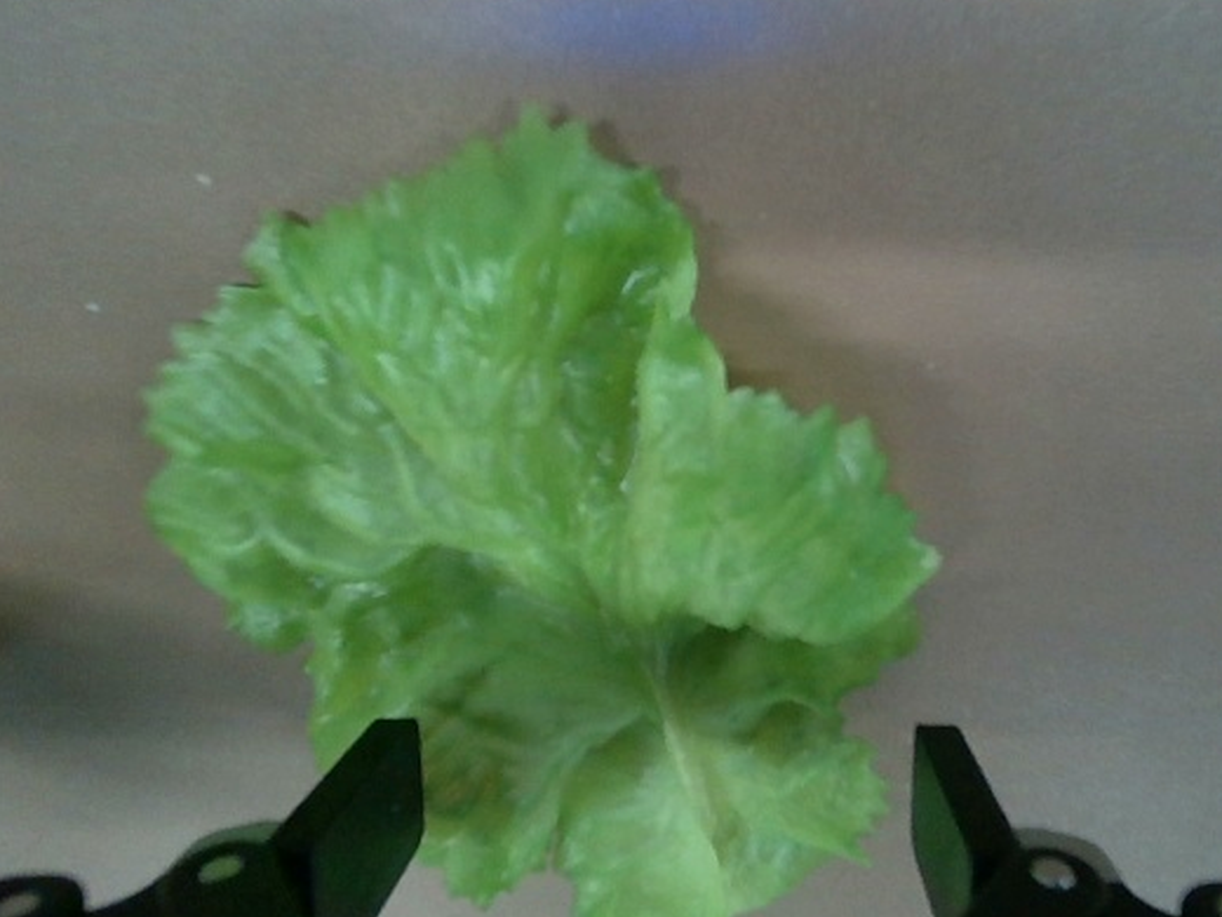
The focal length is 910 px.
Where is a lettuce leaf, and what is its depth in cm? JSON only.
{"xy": [471, 469], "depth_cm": 13.8}
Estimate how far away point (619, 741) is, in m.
0.156
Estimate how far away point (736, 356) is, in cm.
14.5
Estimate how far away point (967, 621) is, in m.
0.171
